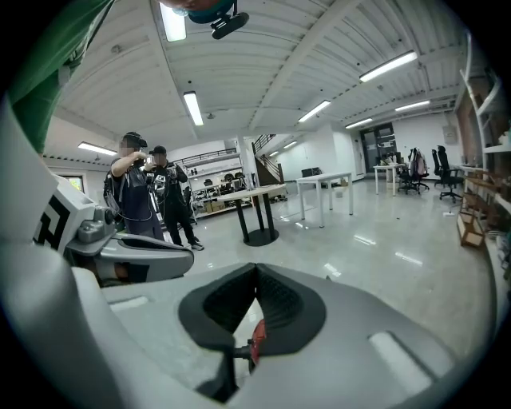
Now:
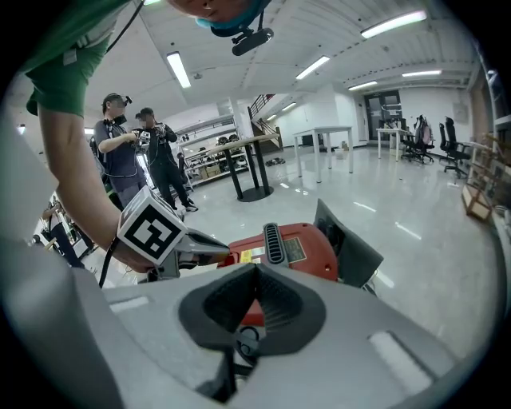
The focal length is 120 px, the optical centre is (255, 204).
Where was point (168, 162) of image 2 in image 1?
[177, 202]
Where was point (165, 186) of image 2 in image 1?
[173, 225]
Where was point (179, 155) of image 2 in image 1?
[186, 189]
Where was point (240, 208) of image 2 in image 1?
[246, 252]
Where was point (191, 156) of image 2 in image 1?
[197, 190]
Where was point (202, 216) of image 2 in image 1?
[208, 258]
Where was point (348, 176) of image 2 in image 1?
[348, 218]
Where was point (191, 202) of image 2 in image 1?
[196, 240]
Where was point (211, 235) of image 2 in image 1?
hidden
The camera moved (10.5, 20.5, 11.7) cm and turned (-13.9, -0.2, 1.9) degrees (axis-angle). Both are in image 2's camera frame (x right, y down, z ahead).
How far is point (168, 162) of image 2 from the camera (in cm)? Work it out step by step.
Match in image 1: (177, 202)
Lens distortion: too large to triangulate
Estimated depth ≈ 139.9 cm
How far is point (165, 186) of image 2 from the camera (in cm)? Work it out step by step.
Match in image 1: (173, 225)
Lens distortion: too large to triangulate
Estimated depth ≈ 148.6 cm
